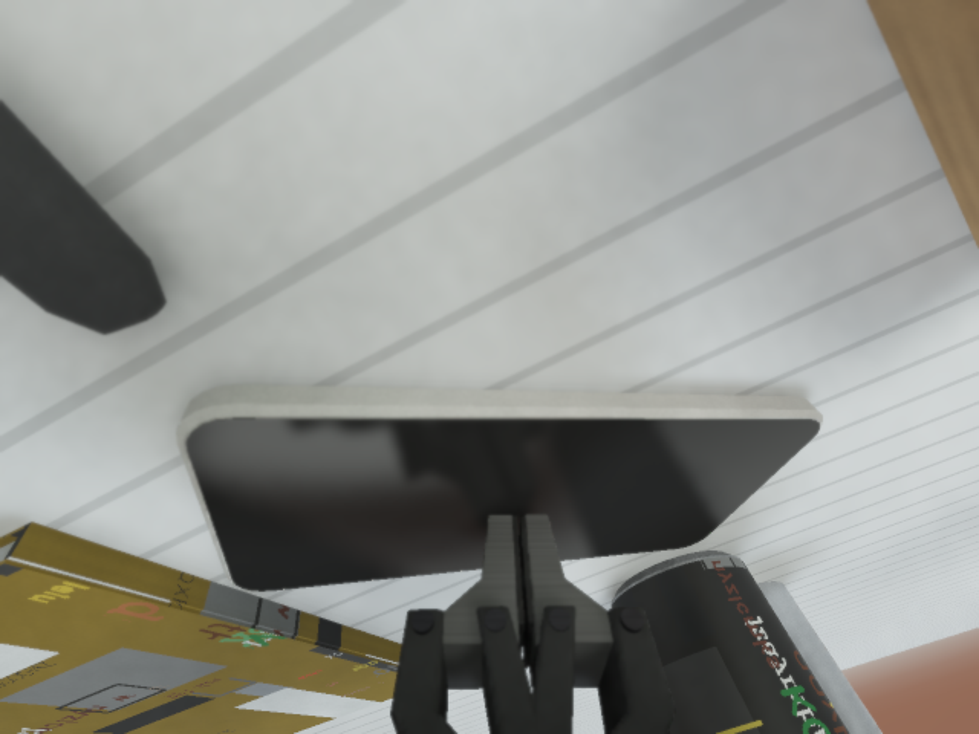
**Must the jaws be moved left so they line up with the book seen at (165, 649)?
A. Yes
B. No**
A. Yes

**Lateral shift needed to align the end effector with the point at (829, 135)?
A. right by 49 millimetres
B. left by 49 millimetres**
A. right by 49 millimetres

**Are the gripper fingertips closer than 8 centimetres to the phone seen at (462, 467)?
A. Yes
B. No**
A. Yes

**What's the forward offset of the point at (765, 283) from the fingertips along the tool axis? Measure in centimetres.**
1.2 centimetres

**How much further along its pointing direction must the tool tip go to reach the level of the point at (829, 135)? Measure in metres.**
0.007 metres

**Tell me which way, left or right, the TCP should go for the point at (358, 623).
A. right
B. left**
B. left

